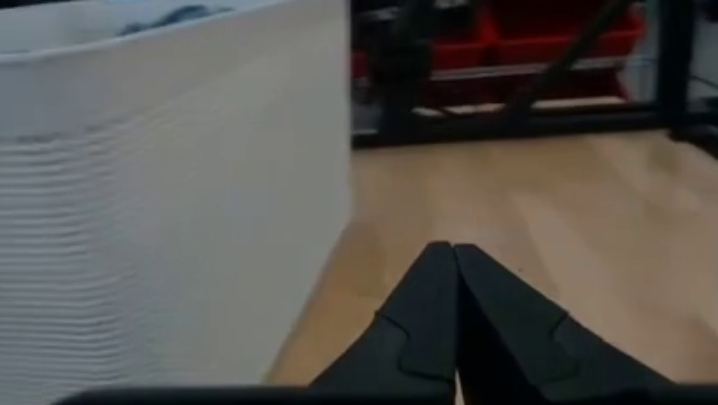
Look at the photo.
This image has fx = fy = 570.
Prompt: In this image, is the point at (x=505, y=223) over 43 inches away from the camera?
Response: no

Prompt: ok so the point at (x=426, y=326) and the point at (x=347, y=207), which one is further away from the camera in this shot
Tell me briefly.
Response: The point at (x=347, y=207), it's more distant.

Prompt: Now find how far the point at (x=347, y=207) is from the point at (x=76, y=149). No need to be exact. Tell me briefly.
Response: 14 inches

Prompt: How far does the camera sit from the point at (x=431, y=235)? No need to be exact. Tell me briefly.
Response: Around 20 inches.

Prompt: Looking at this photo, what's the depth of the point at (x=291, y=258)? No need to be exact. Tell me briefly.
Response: Its depth is about 16 inches.

